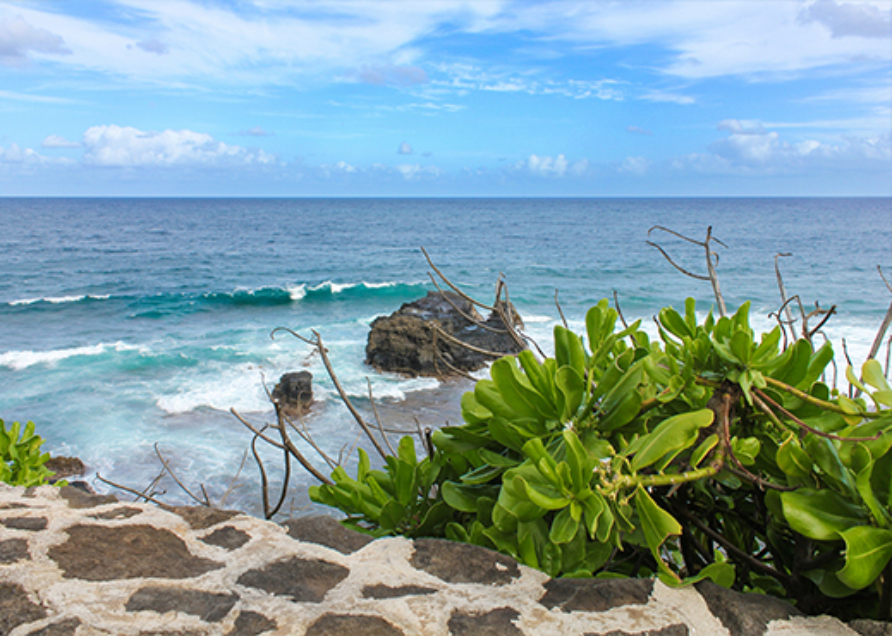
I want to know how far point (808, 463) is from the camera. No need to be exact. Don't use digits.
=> One thousand eighty-five millimetres.
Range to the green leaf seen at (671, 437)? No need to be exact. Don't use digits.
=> One thousand seventy millimetres.
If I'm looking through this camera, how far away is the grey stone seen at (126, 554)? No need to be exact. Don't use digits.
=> One thousand two hundred seven millimetres.
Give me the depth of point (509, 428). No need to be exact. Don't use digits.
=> One thousand one hundred twenty-eight millimetres.
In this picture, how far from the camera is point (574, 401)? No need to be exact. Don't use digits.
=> One thousand one hundred twenty-one millimetres.
